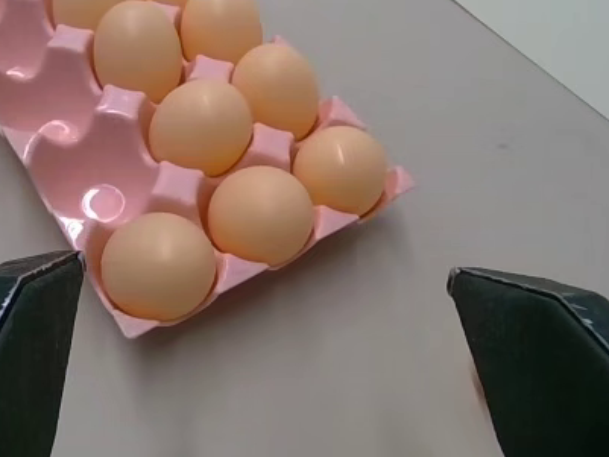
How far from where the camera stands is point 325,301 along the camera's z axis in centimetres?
24.1

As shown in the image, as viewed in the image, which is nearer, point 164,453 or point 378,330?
point 164,453

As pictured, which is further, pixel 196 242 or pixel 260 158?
pixel 260 158

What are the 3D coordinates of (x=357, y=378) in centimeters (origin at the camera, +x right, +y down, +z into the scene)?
(1.9, 5.5, 22.2)

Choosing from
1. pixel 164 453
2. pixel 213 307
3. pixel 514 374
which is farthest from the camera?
pixel 213 307

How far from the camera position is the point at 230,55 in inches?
10.71

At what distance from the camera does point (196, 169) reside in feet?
0.752

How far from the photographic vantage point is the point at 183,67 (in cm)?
26.7

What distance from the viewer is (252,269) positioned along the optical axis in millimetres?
214

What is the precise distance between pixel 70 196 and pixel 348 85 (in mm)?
165

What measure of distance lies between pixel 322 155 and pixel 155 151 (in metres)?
0.066

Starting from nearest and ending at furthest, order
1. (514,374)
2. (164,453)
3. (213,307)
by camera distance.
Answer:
(514,374) < (164,453) < (213,307)

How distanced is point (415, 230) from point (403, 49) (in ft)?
0.442

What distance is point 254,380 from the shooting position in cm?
21.5

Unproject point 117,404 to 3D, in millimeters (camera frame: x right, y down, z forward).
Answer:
(-64, 61, 200)

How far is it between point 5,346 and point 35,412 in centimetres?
1.3

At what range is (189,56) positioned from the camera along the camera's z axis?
0.273 meters

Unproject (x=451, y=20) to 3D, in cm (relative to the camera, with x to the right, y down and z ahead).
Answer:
(8.9, -12.8, 38.5)

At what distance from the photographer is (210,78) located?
0.793 ft

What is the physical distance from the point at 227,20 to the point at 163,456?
18.6cm

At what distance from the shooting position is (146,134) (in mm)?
242

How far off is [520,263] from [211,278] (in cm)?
14.2

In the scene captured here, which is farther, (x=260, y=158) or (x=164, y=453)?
(x=260, y=158)
